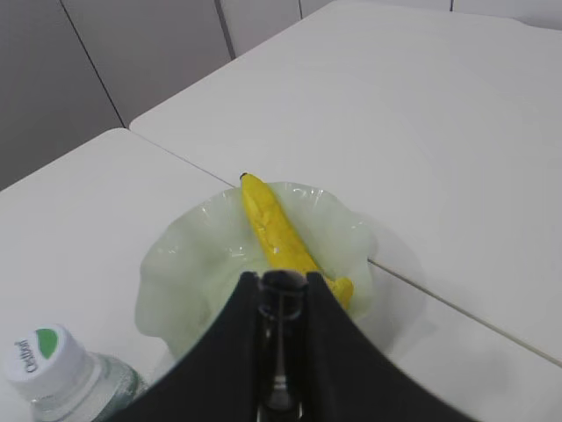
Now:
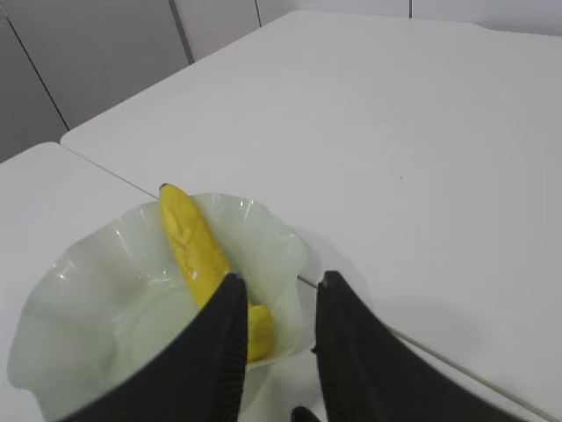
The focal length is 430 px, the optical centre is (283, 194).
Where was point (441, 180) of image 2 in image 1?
[483, 175]
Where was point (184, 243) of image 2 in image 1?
[265, 224]
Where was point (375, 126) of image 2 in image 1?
[421, 121]
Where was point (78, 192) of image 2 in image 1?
[155, 174]
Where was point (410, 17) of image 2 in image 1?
[452, 11]
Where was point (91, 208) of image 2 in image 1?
[169, 190]
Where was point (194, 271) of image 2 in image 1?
[274, 247]
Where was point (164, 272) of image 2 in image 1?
[241, 247]
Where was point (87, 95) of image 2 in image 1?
[134, 78]
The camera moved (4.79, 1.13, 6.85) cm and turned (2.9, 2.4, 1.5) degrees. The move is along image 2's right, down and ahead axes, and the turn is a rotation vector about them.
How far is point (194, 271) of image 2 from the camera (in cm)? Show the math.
In image 1: (274, 247)
Lens distortion: small
Corrected for the turn = (274, 247) rotated by (-2.9, -2.4, -1.5) degrees = (258, 270)
Shift in x = 258 - 194 = 64 px
Pixels from centre = 258 - 283 = -25 px
Depth = (focal length * move right - pixels from centre * move ahead) / shift = (430 * 4.79 - (-25) * 6.85) / 64 = (2059.7 - (-171.25)) / 64 = 2230.95 / 64 = 34.9 cm
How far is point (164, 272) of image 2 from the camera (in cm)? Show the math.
In image 1: (241, 247)
Lens distortion: small
Corrected for the turn = (241, 247) rotated by (-2.9, -2.4, -1.5) degrees = (224, 271)
Shift in x = 224 - 164 = 60 px
Pixels from centre = 224 - 283 = -59 px
Depth = (focal length * move right - pixels from centre * move ahead) / shift = (430 * 4.79 - (-59) * 6.85) / 60 = (2059.7 - (-404.15)) / 60 = 2463.85 / 60 = 41.1 cm
